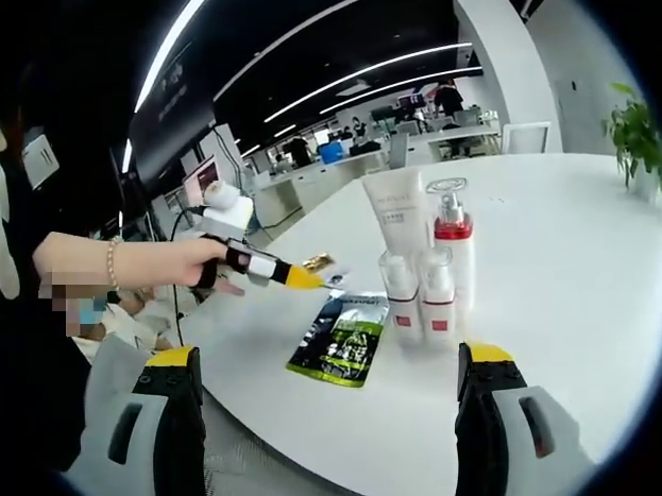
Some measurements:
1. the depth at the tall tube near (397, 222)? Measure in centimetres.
around 21.5 cm
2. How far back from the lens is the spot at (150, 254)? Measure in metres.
around 0.212 m
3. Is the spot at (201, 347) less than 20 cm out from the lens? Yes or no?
no
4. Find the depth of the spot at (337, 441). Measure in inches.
around 6.3 in
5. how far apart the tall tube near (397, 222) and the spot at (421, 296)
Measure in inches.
around 3.0 in
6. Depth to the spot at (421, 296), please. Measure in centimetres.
around 18.8 cm
